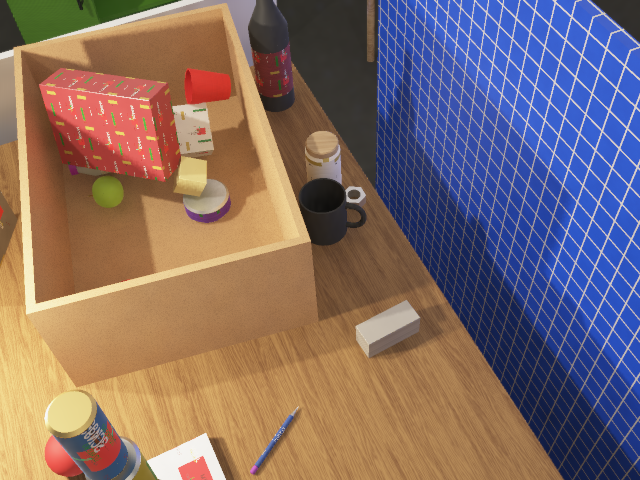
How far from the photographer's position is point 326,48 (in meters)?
2.761

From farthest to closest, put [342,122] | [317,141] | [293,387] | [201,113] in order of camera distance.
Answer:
[342,122] → [201,113] → [317,141] → [293,387]

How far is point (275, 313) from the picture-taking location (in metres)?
1.174

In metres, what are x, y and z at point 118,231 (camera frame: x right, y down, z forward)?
(-0.370, -0.016, 1.364)

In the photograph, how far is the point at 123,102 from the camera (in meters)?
1.220

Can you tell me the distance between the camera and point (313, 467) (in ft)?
3.544

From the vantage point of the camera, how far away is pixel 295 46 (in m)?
2.777

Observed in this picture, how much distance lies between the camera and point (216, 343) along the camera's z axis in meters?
1.193

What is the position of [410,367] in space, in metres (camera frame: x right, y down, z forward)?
(0.143, 0.201, 1.171)

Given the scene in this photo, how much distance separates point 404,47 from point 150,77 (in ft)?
1.803

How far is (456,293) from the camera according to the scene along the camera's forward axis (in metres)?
1.850

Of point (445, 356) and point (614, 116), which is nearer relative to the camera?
point (614, 116)

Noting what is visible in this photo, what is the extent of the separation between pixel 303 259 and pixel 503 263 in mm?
606

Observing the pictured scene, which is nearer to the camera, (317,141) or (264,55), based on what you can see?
(317,141)

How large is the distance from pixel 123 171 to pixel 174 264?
0.189 metres

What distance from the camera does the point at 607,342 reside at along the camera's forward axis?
1262 millimetres

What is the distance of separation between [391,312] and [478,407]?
19.6cm

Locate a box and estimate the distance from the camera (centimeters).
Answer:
[112, 123], 125.7 centimeters

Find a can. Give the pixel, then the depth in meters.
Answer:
(208, 203), 1.349 meters
